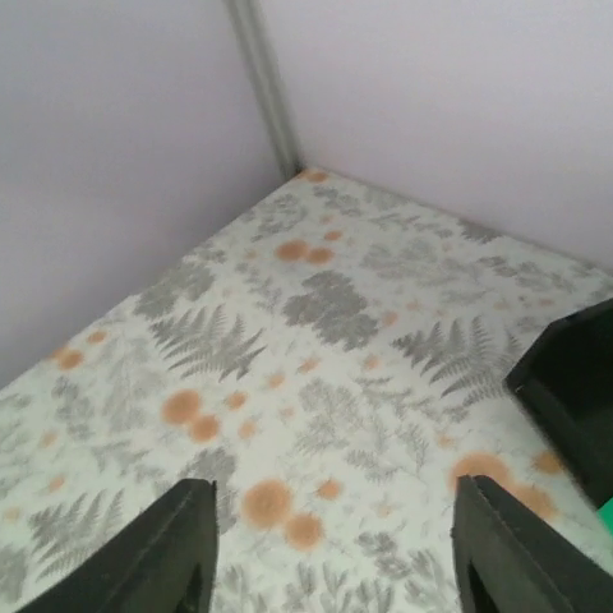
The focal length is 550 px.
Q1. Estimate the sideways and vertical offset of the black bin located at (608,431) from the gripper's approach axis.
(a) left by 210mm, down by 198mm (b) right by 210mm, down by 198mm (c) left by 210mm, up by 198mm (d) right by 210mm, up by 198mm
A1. b

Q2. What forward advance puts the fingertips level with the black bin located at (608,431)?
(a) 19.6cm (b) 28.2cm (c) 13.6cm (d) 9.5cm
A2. b

